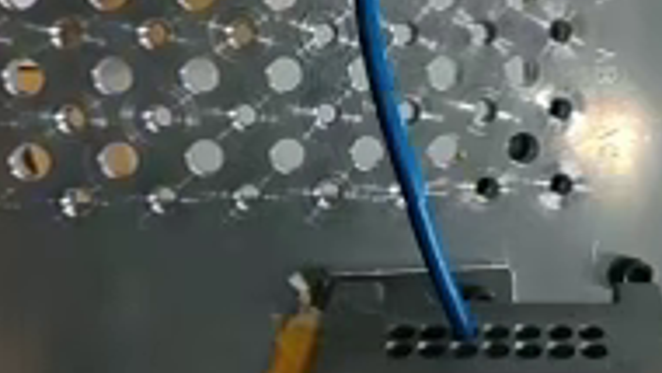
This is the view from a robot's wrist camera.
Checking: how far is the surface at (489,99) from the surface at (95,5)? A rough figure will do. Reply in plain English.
About 4 in, straight-line.

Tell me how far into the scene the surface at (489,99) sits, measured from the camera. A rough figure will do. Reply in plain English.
Its depth is about 11 in.

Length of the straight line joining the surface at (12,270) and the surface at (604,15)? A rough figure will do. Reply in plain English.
approx 6 in

